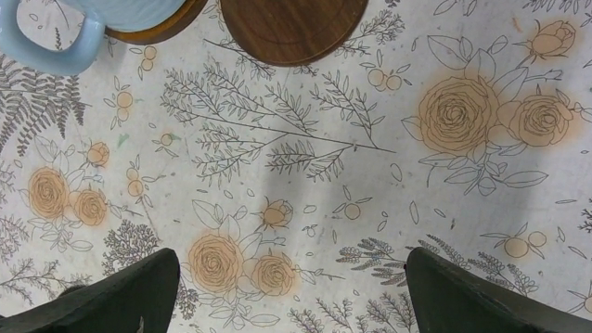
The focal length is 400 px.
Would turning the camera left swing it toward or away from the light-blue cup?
toward
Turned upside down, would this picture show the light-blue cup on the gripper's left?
no
